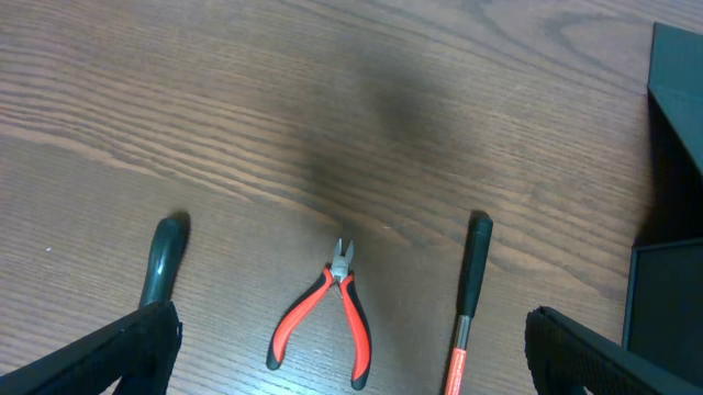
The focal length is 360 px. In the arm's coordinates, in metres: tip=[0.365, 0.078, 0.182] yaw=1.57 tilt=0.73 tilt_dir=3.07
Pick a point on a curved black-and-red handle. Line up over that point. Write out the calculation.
Curved black-and-red handle: at (303, 305)
Going straight down, the gripper lands at: (337, 306)
Offset right in the image ≈ -0.025 m
Offset up in the image ≈ 0.001 m
Image right, in the arm's axes = (cos(yaw), sin(yaw)) = (cos(1.57), sin(1.57)) = (0.001, 1.000)
Image up, in the arm's axes = (-sin(yaw), cos(yaw)) = (-1.000, 0.001)
Move = offset right · image right + offset up · image up = -0.025 · (0.001, 1.000) + 0.001 · (-1.000, 0.001) = (-0.001, -0.025) m
New position = tip + move = (0.365, 0.078) + (-0.001, -0.025) = (0.364, 0.053) m
Length of the move = √((-0.001)² + (-0.025)²) = 0.025 m
Lined up before the move (within 0.02 m)? 0.025 ≥ 0.02, so no
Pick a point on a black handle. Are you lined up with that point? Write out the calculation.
Black handle: at (479, 223)
Going straight down, the gripper lands at: (337, 306)
Offset right in the image ≈ 0.115 m
Offset up in the image ≈ 0.067 m
Image right, in the arm's axes = (cos(yaw), sin(yaw)) = (cos(1.57), sin(1.57)) = (0.001, 1.000)
Image up, in the arm's axes = (-sin(yaw), cos(yaw)) = (-1.000, 0.001)
Move = offset right · image right + offset up · image up = 0.115 · (0.001, 1.000) + 0.067 · (-1.000, 0.001) = (-0.067, 0.115) m
New position = tip + move = (0.365, 0.078) + (-0.067, 0.115) = (0.298, 0.193) m
Length of the move = √((-0.067)² + 0.115²) = 0.133 m
Lined up (within 0.02 m)? 0.133 ≥ 0.02, so no
